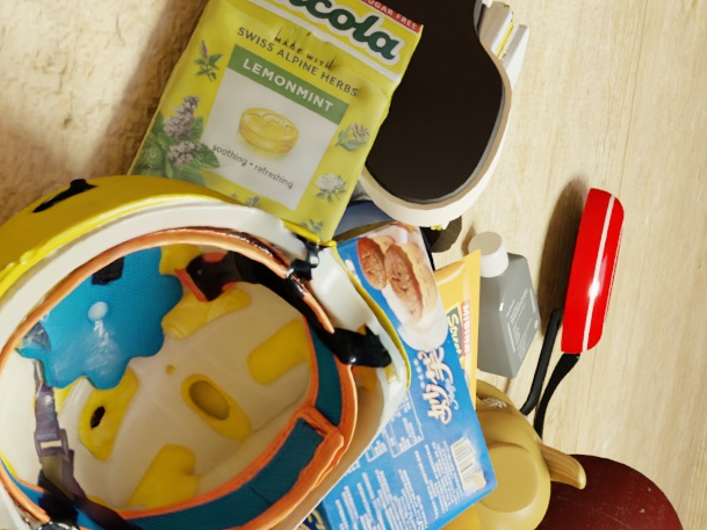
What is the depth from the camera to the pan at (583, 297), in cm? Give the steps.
Edge pixels: (598, 189), (542, 435)
Physical span across the view: about 32.4 cm
Span in pixels = sqrt((598 - 542)^2 + (435 - 189)^2) = 252 px
Focal length: about 1070 px
Depth = focal length * physical span / span in pixels = 1070 * 32.4 / 252 = 137.6 cm
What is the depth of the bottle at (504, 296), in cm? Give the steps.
Edge pixels: (499, 234), (512, 378)
Physical span across the view: about 15.2 cm
Span in pixels = sqrt((512 - 499)^2 + (378 - 234)^2) = 145 px
Depth = focal length * physical span / span in pixels = 1070 * 15.2 / 145 = 112.2 cm
